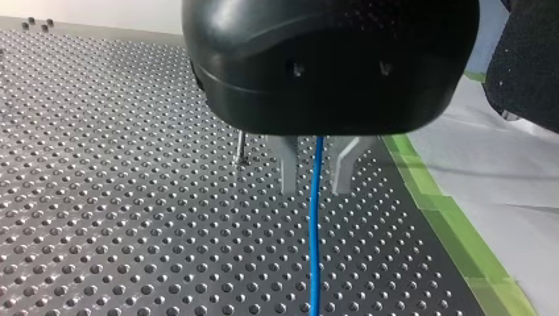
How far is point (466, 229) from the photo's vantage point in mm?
426

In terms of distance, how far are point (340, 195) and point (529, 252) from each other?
0.661ft

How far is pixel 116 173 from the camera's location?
0.407 m

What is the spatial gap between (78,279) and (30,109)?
0.894 ft

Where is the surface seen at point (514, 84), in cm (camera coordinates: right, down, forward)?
(43.0, -16.0, 75.0)

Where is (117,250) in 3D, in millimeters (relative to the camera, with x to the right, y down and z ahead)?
(-136, 66, 329)

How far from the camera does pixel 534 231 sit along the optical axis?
1.473 feet

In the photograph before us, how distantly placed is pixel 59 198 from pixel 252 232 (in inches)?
6.99

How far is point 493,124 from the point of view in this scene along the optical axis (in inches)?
27.98

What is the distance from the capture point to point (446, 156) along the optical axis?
1.832 ft

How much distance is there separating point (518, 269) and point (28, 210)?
45.6 centimetres

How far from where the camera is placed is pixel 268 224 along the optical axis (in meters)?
0.382

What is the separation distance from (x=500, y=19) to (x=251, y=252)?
1008 mm

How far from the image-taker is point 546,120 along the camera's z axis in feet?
2.370

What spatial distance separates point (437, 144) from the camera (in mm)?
580

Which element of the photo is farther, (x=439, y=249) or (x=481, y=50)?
(x=481, y=50)

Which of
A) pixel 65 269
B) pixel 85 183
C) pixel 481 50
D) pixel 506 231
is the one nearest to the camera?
pixel 65 269

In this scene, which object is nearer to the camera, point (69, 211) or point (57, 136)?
point (69, 211)

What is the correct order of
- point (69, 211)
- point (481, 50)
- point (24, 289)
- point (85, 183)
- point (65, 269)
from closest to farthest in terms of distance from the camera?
point (24, 289) < point (65, 269) < point (69, 211) < point (85, 183) < point (481, 50)

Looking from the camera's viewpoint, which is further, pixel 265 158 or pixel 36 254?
pixel 265 158

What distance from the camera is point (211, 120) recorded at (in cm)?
52.2

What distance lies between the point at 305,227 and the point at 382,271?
0.268 ft

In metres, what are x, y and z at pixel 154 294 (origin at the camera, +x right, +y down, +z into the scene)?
(-0.097, 0.093, 0.302)
